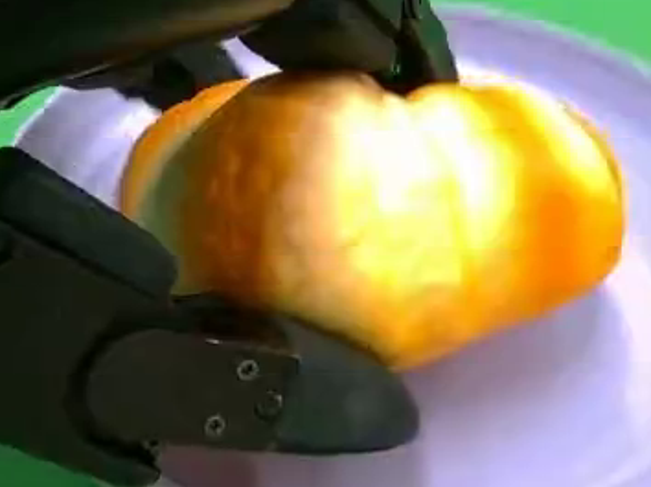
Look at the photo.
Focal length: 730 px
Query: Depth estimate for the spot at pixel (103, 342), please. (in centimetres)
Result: 8.7 cm
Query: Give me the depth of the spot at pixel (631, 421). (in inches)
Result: 6.0 in
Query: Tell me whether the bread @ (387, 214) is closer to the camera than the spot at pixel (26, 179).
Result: no
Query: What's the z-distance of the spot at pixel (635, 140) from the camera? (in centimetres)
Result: 22.0 cm
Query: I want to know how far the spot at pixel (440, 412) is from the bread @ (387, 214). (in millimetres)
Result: 52 mm
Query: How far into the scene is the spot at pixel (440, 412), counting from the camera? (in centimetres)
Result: 15.3 cm
